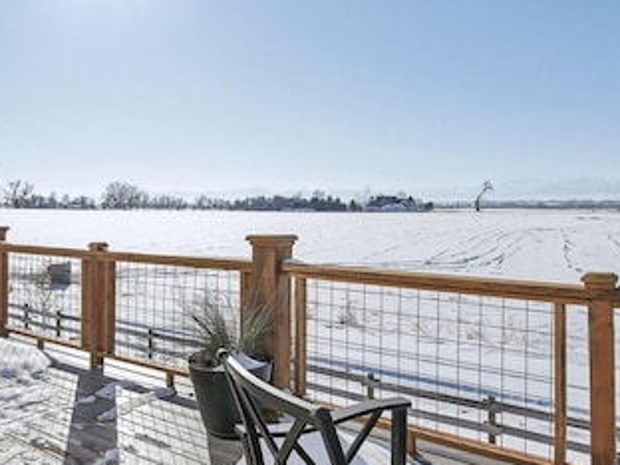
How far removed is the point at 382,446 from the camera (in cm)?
293

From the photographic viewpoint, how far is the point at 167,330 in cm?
453

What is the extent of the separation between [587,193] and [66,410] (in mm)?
65195

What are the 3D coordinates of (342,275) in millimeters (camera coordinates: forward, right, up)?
(2975, 142, -230)

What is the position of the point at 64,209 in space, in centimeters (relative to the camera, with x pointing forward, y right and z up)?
(4690, -2247, 204)

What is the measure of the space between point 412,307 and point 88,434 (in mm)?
12709

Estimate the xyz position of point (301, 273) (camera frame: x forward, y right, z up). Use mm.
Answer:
(3207, -81, -239)

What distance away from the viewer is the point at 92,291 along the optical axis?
395 cm

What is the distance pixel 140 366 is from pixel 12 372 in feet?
3.14

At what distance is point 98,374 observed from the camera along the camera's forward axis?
388 cm

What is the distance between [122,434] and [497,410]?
7.53ft

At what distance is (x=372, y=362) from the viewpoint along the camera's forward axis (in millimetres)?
8635

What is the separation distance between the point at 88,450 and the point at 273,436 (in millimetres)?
1759

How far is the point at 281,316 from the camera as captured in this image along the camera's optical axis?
10.6ft

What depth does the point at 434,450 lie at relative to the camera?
3009 millimetres

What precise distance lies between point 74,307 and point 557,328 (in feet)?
30.0

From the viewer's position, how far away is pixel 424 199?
205 ft

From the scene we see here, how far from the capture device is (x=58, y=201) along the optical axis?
45.6 meters
